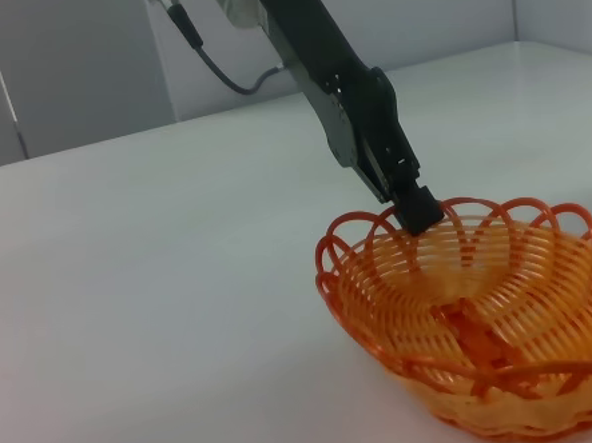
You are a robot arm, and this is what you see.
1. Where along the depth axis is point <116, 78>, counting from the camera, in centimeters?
About 118 cm.
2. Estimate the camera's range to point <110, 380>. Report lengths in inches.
Maybe 16 in.
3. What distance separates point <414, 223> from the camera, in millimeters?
The depth is 389 mm.
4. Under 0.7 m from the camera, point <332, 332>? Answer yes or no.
yes
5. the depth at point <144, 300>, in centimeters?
It's 48 cm away.
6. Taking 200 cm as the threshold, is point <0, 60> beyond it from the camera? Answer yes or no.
no
